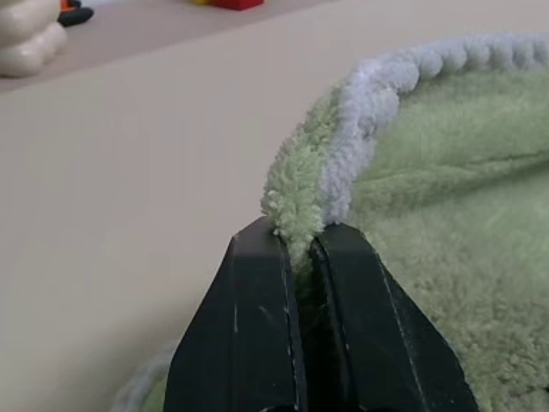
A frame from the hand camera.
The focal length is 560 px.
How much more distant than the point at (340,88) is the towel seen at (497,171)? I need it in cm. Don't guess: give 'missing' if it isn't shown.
In this image, the towel seen at (497,171) is behind the point at (340,88) by roughly 3.0 cm.
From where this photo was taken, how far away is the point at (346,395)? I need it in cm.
Along the camera's viewing axis, the point at (346,395) is 6.1 cm out.
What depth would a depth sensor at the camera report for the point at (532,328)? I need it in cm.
The distance from the camera to the point at (532,328) is 10.4 cm.
